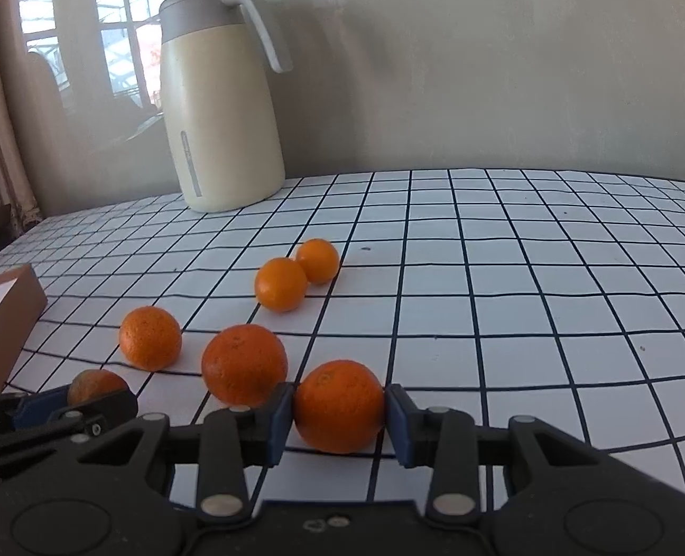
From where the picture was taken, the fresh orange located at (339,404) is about 12.6 centimeters away.
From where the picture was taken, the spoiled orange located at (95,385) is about 15.9 centimeters away.
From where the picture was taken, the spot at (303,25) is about 44.4 centimeters away.
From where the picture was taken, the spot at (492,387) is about 17.8 centimeters away.
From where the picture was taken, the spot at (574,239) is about 29.1 centimeters away.
